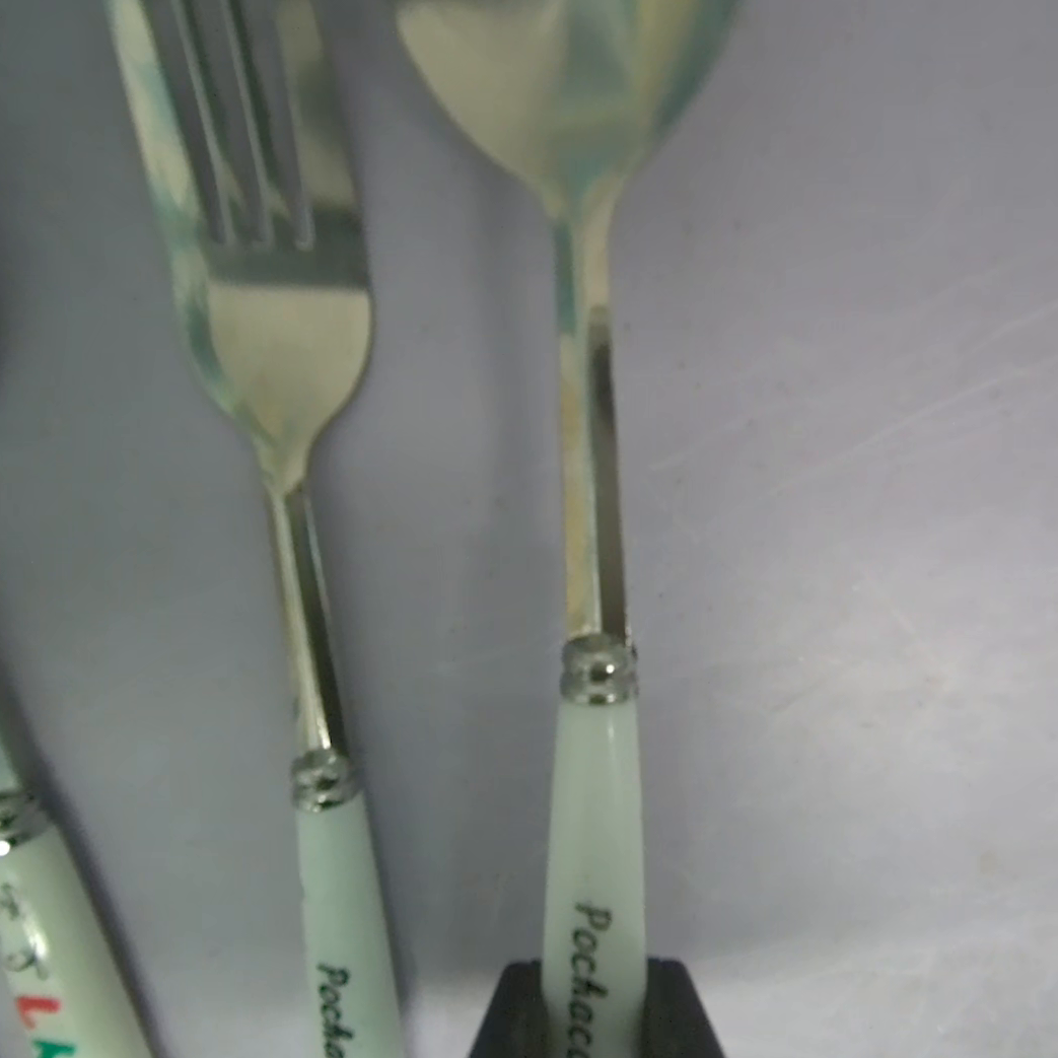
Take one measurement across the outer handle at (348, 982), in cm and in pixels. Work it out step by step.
True span ≈ 1.2 cm
Edge pixels: (311, 987), (394, 977)
Span in the image = √((394 - 311)² + (987 - 977)²) = 84 px
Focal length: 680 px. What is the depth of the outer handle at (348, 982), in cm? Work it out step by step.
Distance from the camera = focal length · true span / span in the image = 680 · 1.2 / 84 = 9.7 cm
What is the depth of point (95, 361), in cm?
8.4
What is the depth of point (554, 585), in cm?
9.2
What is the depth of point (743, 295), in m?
0.08
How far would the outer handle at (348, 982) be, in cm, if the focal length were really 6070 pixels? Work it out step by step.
Distance from the camera = focal length · true span / span in the image = 6070 · 1.2 / 84 = 86.7 cm
